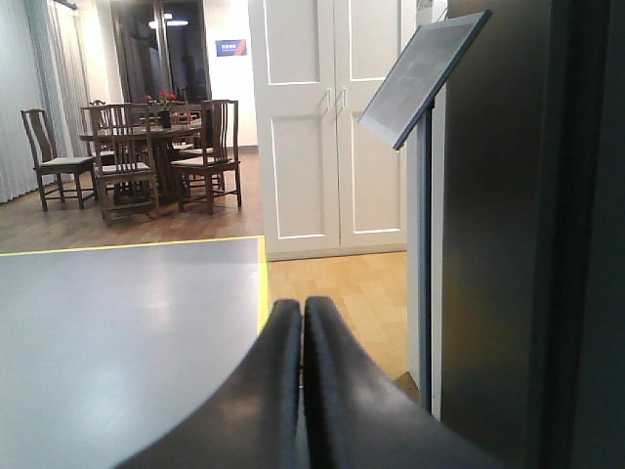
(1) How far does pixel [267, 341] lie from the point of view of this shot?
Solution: 0.093m
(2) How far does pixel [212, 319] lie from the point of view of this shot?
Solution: 2.167m
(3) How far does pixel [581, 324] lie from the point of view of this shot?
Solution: 0.283m
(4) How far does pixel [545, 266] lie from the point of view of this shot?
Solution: 0.381m
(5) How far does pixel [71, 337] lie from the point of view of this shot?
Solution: 2.141m
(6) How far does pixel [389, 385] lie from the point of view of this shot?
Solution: 0.079m
